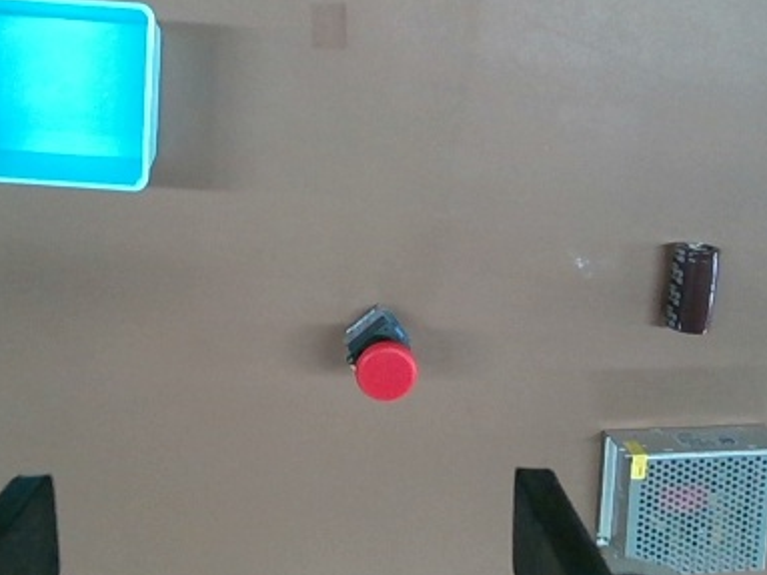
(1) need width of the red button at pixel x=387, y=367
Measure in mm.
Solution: 39 mm.
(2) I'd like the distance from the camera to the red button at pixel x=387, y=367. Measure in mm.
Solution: 488 mm.
